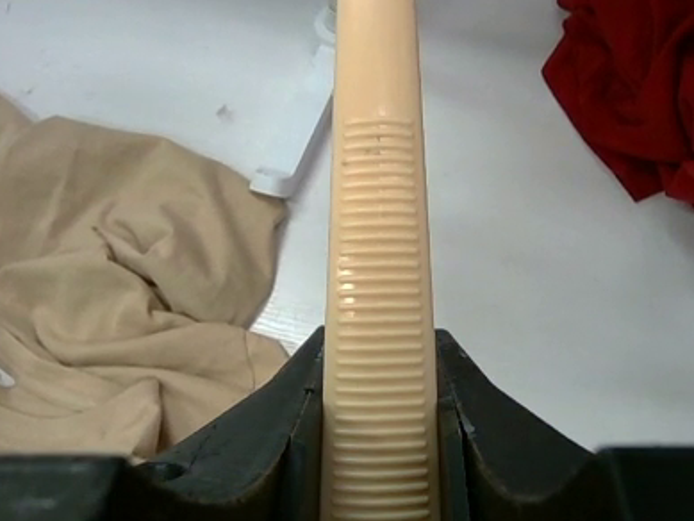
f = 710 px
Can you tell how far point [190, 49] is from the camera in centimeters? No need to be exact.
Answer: 65
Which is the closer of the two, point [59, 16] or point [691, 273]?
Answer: point [691, 273]
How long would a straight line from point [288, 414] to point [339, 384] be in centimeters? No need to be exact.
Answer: 1
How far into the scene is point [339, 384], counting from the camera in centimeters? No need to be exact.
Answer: 10
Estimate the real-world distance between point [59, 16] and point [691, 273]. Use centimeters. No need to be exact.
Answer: 62
